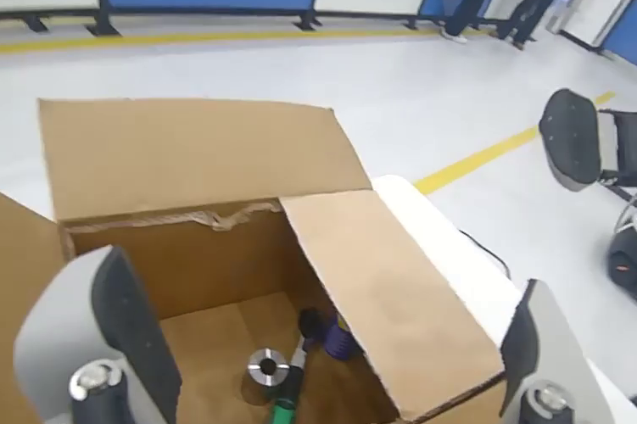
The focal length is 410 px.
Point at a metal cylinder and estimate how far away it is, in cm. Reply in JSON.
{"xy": [267, 367], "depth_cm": 40.0}
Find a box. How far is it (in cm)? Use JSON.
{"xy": [245, 214], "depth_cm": 38.2}
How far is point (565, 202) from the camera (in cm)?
230.6
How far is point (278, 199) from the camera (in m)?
0.392
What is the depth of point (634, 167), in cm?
23.0
